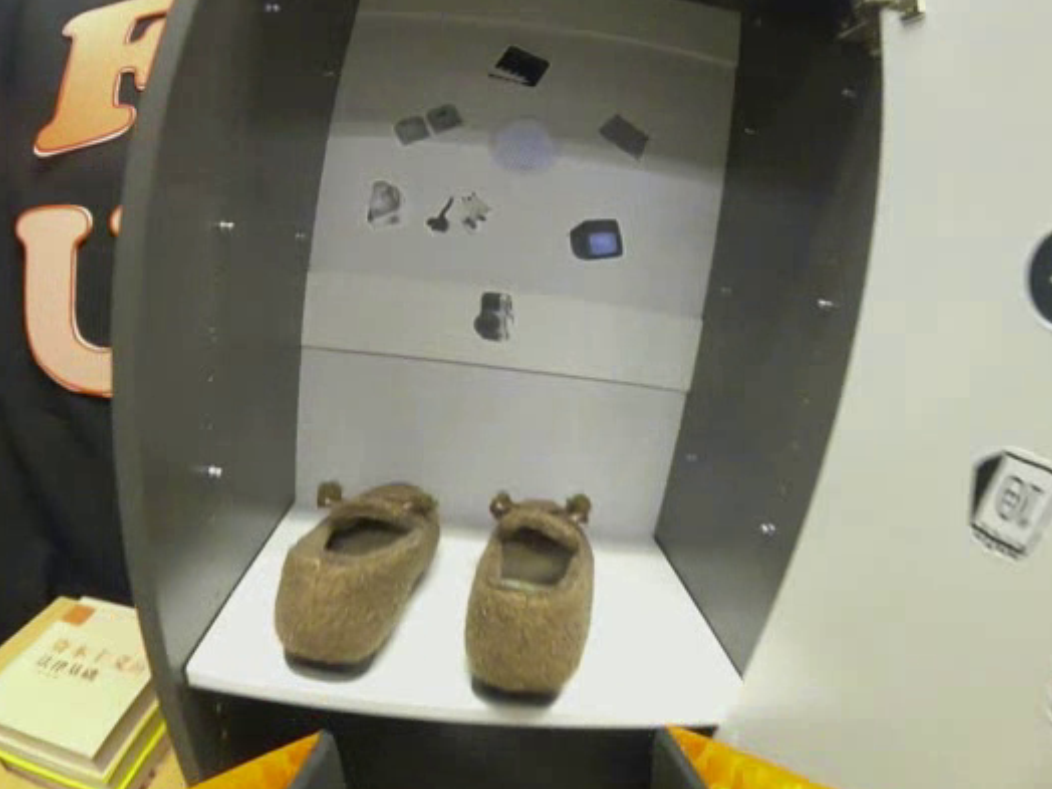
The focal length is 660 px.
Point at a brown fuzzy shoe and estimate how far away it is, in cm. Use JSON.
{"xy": [537, 563], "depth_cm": 41.8}
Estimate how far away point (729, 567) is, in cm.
45.8
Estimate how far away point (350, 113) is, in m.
0.509
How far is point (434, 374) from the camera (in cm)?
59.9
